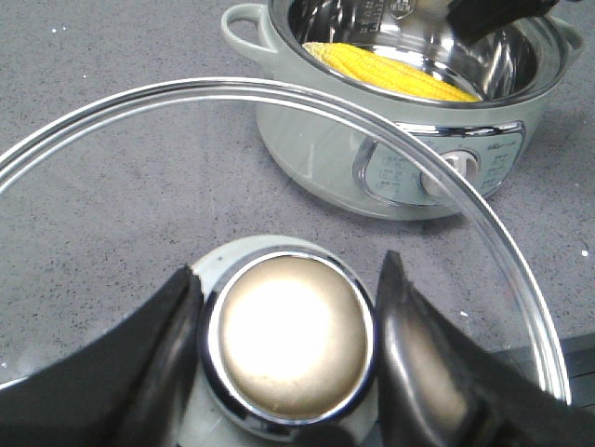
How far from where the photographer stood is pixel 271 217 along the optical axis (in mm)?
390

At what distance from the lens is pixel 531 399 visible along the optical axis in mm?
69

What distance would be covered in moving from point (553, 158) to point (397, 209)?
22.7 cm

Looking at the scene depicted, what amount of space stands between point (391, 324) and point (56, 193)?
1.186 feet

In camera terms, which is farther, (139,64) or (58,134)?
(139,64)

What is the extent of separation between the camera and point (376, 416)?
110 mm

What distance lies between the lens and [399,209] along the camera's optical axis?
14.06 inches

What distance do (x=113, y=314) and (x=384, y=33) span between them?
37.1cm

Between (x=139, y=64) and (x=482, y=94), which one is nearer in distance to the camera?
(x=482, y=94)

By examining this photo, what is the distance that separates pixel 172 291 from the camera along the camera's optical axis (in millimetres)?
101

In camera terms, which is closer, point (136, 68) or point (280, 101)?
point (280, 101)

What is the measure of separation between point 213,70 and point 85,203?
22.5cm

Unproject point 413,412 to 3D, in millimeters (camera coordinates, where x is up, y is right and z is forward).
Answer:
(-40, 22, 88)

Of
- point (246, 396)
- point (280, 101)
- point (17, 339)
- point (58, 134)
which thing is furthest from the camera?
point (17, 339)

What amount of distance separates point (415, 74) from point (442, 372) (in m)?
0.341

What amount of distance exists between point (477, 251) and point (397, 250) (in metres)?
0.069

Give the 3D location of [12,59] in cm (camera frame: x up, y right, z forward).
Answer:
(15.7, -31.2, 50.2)

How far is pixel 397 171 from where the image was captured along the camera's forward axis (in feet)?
1.069

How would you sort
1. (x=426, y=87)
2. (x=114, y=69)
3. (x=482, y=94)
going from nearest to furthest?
(x=426, y=87), (x=482, y=94), (x=114, y=69)

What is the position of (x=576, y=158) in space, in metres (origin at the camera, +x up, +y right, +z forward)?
(0.046, 0.291, 0.481)

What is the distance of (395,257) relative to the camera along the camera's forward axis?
0.119 meters

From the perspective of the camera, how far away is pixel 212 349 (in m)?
0.100

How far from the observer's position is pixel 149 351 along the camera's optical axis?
79 millimetres
